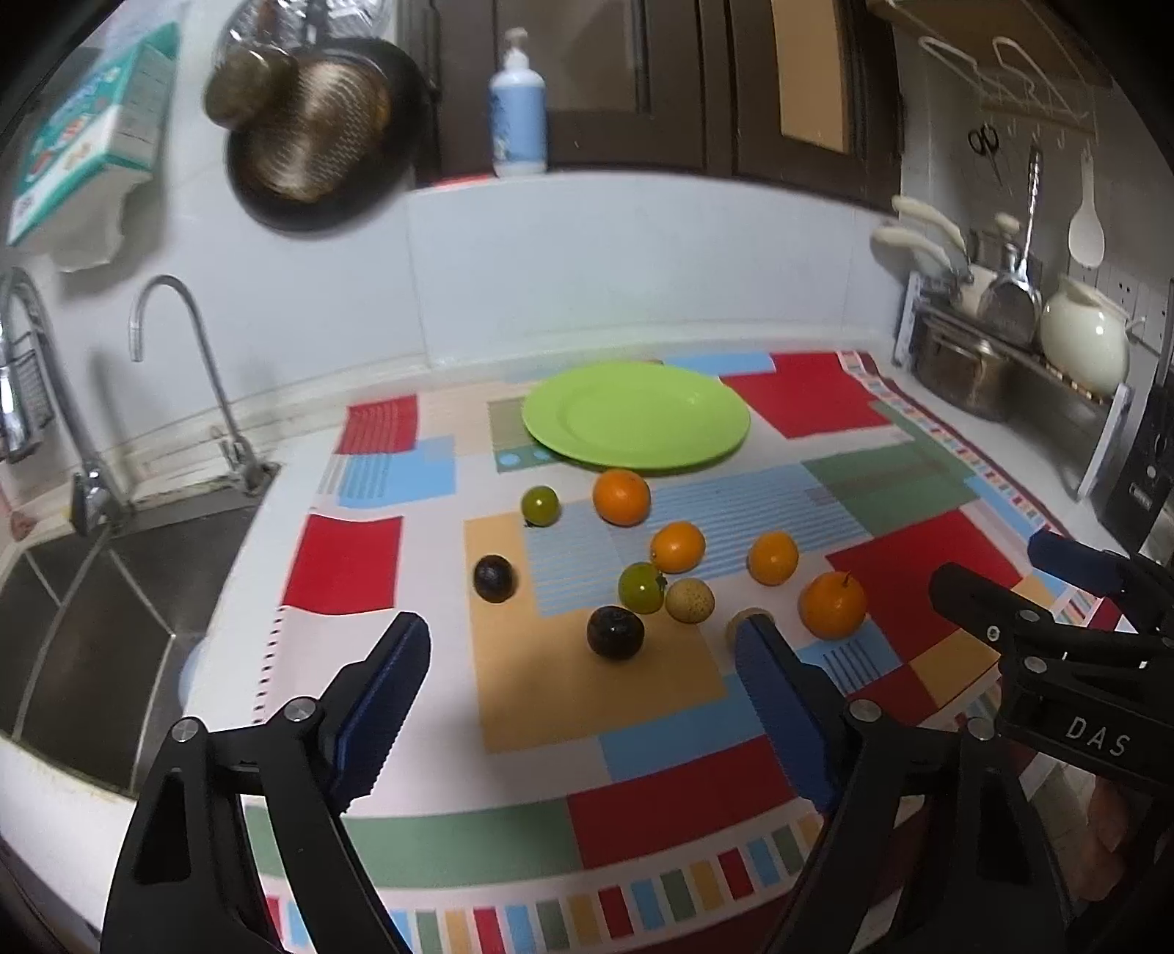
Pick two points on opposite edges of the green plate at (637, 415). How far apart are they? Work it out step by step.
Physical size ≈ 21.5 cm
Opposite edges: (522, 416), (749, 416)
Apparent size = 749 − 522 = 227 px
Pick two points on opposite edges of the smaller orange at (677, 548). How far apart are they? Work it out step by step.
Physical size ≈ 3.1 cm
Opposite edges: (659, 530), (695, 566)
Apparent size = √((695 − 659)² + (566 − 530)²) = 51 px
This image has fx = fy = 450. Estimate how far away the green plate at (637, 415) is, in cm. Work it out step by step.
Depth = focal length × physical size ÷ apparent size = 450 × 21.5 ÷ 227 = 42.6 cm
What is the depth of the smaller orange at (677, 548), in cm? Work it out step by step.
Depth = focal length × physical size ÷ apparent size = 450 × 3.1 ÷ 51 = 27.4 cm
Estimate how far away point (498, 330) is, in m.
0.474
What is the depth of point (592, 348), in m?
0.498
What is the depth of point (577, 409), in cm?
44.8
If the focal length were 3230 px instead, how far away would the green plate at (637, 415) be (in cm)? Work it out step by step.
Depth = focal length × physical size ÷ apparent size = 3230 × 21.5 ÷ 227 = 305.9 cm
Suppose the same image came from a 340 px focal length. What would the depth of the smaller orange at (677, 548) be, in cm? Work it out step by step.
Depth = focal length × physical size ÷ apparent size = 340 × 3.1 ÷ 51 = 20.7 cm
